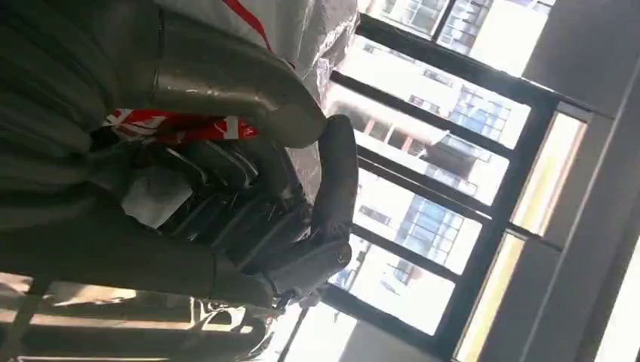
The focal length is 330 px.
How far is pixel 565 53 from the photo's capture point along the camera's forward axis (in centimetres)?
240.8

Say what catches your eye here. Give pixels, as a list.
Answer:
- parcel (303, 29)

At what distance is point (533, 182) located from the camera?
8.033 feet

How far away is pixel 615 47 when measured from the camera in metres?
2.33

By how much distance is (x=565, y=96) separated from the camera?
2391 mm

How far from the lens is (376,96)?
2797mm

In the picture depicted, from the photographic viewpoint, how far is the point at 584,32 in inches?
93.83
